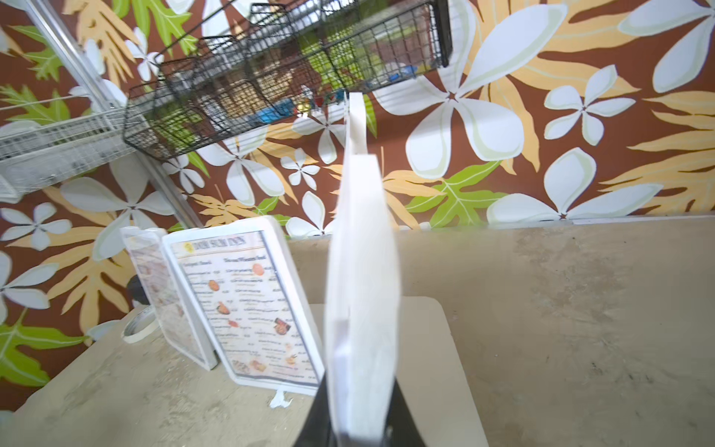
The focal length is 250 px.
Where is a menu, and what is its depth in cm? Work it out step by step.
Position in the image: (227, 264)
Opposite edges: (215, 237), (271, 379)
Size in the image = √((271 − 215)² + (379 − 237)²) = 153 px
Real size ≈ 18.9 cm
Distance = focal length × real size / size in the image = 250 × 18.9 / 153 = 30.9 cm
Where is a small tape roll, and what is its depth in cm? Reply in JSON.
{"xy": [132, 336], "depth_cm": 52.2}
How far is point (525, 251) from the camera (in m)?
0.388
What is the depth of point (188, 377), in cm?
40.5
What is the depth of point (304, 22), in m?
0.381
